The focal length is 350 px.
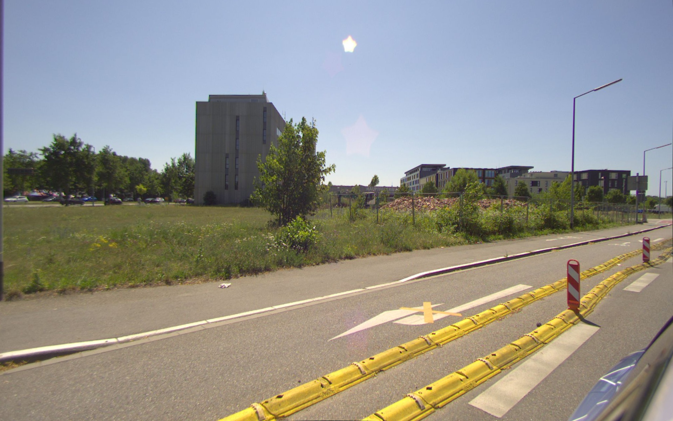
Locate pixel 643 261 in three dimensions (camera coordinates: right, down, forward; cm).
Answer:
(893, 153, 997)

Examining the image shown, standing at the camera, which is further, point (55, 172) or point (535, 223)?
point (55, 172)

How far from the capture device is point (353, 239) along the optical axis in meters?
11.2

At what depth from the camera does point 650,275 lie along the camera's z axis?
786 centimetres

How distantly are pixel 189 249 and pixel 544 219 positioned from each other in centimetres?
1978

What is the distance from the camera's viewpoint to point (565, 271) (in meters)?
8.32

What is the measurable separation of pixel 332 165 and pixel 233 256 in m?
9.50

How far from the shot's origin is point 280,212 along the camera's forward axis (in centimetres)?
1657

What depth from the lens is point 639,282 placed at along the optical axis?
7.06 meters

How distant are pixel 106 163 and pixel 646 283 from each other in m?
71.1

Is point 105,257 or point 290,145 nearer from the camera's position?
point 105,257

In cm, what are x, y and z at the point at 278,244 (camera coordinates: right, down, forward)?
(-139, 95, 900)

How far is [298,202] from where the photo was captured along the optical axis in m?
16.1

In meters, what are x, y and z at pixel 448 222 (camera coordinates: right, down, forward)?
(5.02, 0.67, 15.00)

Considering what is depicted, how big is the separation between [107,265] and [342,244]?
5641 millimetres

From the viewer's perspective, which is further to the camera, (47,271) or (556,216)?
(556,216)

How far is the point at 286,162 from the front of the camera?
15.7 m

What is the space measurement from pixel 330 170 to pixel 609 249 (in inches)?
457

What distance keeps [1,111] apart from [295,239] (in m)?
5.87

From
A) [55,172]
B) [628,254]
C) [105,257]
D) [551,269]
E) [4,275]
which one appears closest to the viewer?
[4,275]

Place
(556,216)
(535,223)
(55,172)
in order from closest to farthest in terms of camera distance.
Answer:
(535,223) < (556,216) < (55,172)

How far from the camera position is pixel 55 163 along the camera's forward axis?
167 ft

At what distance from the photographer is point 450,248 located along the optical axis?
38.3 feet
